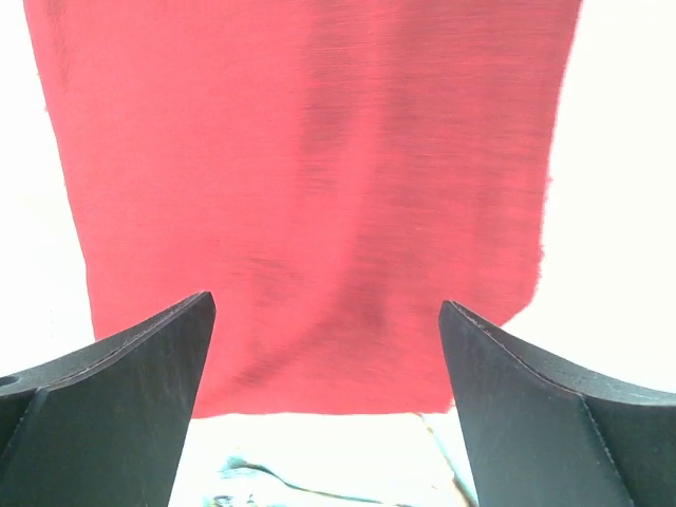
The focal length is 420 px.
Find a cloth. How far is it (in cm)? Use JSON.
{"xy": [327, 164], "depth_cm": 21.5}
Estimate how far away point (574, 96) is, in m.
0.190
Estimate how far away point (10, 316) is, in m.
0.278
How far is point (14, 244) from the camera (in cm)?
25.6
